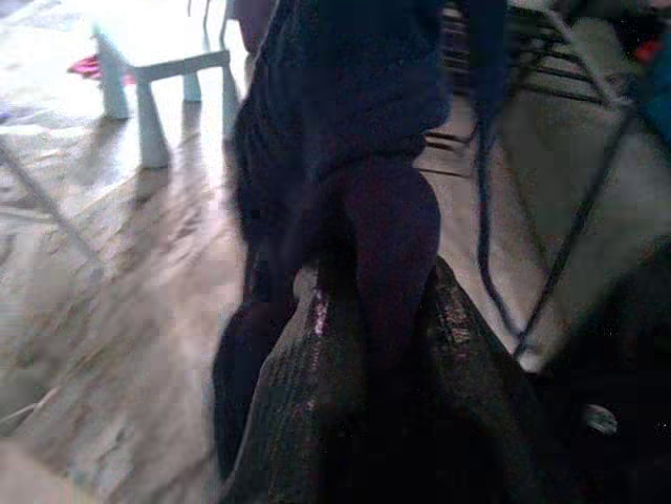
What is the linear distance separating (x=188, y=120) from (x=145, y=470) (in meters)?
0.970

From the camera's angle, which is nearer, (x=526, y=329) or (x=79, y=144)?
(x=526, y=329)

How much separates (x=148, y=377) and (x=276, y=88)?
2.640ft

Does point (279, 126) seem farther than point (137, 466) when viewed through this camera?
No

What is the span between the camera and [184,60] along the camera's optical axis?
0.968 meters

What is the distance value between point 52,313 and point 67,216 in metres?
0.252

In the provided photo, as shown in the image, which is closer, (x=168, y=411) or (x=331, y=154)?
(x=331, y=154)

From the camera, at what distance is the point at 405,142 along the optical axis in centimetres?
8.4

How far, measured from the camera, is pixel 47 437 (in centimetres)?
69.6

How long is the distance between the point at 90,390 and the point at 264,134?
2.681 ft

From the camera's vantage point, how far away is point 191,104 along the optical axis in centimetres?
134.2

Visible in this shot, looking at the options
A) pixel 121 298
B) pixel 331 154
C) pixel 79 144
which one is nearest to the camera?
pixel 331 154

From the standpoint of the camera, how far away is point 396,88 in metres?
0.083

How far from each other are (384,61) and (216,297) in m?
0.869

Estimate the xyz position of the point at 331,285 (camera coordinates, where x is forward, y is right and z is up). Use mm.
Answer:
(67, -1, -6)

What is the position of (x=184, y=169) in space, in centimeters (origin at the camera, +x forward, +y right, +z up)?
(113.8, -40.8, 20.9)

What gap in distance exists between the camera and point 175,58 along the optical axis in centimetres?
96.5

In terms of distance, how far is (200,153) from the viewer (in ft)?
3.903

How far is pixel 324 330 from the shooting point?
6.2 cm

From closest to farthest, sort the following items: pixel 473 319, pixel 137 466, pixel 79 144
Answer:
pixel 473 319 < pixel 137 466 < pixel 79 144

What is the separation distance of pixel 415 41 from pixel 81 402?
86.0 centimetres

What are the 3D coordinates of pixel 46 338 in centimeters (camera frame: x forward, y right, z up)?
(80.1, -54.9, -17.3)

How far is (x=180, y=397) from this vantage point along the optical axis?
0.763 metres
